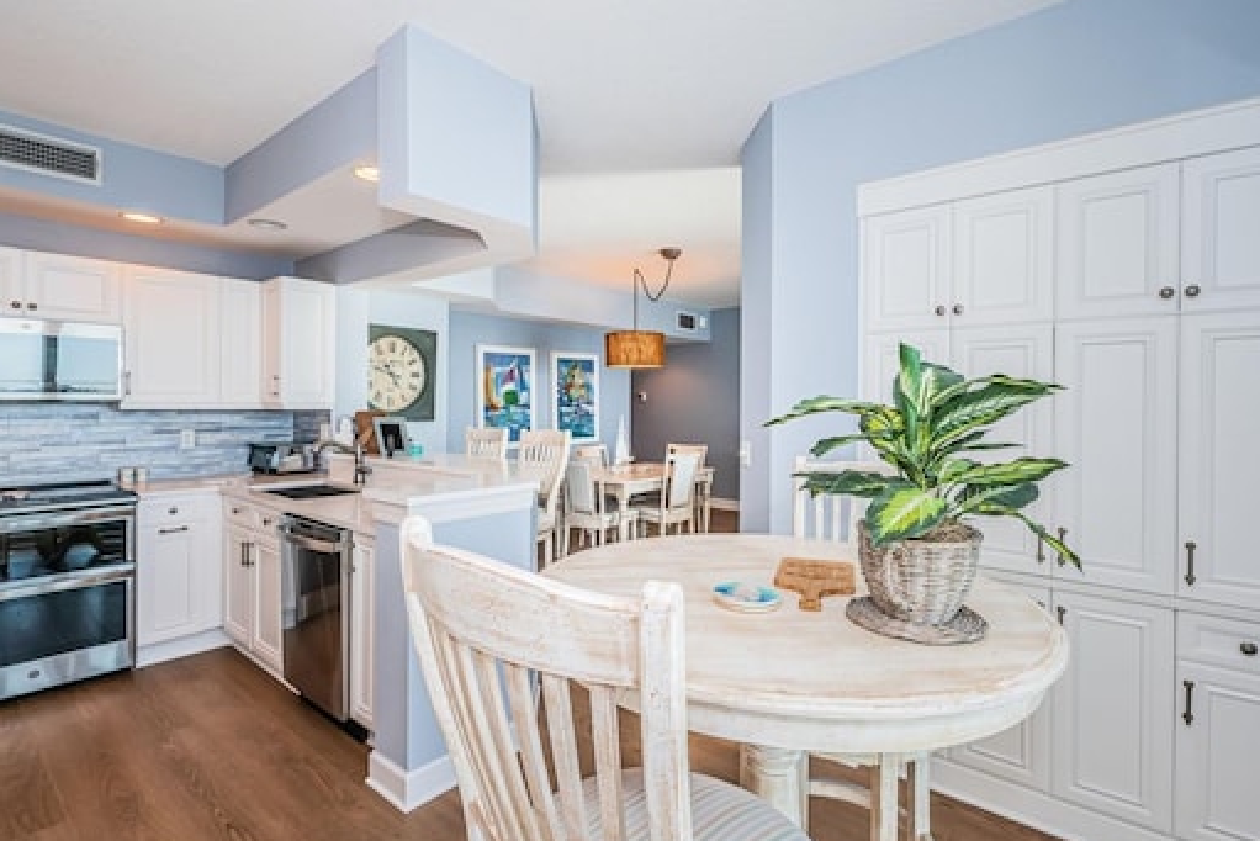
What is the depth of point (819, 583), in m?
1.346
